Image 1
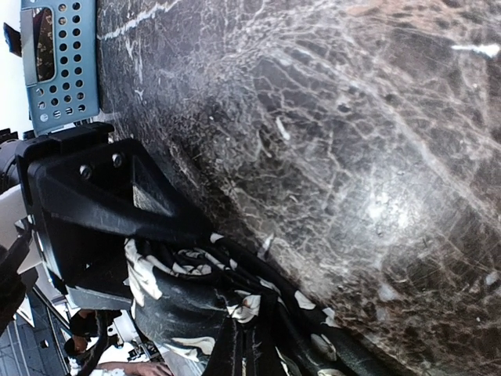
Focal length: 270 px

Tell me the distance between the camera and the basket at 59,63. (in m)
about 0.218 m
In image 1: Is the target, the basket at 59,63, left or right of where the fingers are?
left
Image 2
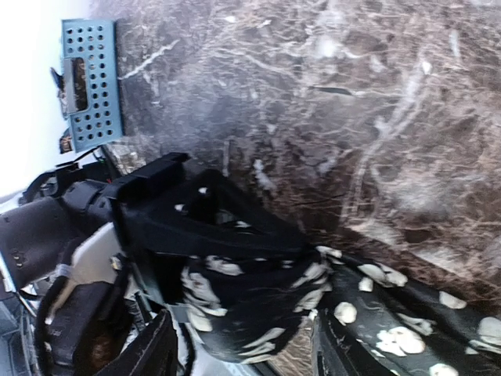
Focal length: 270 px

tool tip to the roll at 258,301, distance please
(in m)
about 0.011 m
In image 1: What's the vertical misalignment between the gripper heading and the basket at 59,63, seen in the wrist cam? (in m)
up 0.114 m
